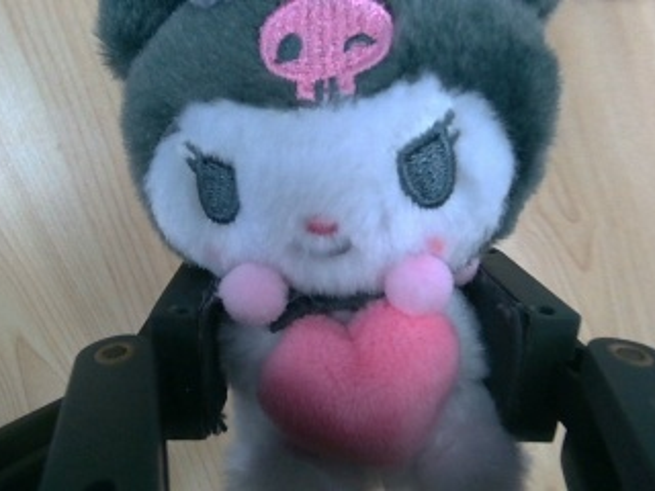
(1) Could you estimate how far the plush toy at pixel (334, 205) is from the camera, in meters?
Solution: ~0.068m.
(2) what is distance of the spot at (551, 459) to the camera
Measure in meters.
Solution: ~0.242m.
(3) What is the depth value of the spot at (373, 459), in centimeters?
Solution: ~6.8cm.
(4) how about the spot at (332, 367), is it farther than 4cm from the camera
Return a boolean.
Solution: True
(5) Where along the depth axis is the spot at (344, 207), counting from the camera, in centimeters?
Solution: ~6.8cm.
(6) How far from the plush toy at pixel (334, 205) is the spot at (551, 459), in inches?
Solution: ~9.5in.
